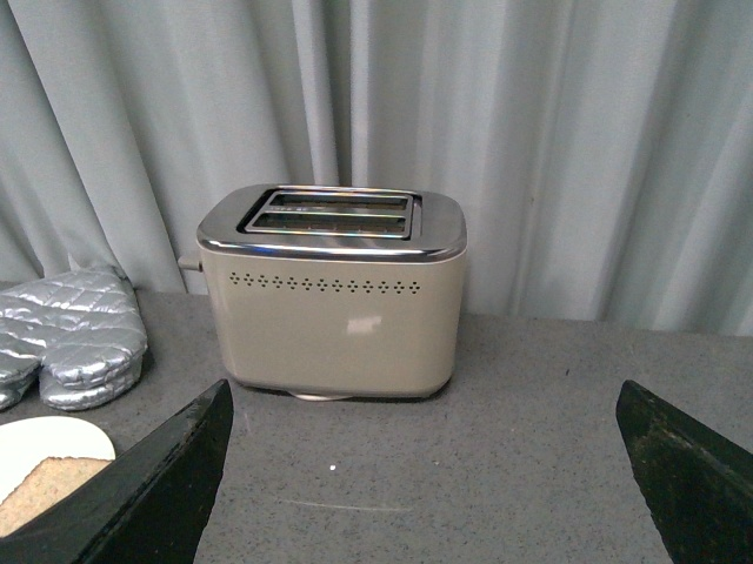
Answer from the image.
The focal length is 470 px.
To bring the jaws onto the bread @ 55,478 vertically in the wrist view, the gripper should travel 27 cm down.
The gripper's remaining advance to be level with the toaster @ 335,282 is 28 cm.
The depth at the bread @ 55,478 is 40 cm.
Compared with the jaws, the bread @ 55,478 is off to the left.
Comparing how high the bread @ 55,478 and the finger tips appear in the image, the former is lower.
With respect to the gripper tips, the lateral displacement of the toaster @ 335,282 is 4 cm left.
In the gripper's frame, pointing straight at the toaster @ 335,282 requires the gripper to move down.
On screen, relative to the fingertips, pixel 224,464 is lower.
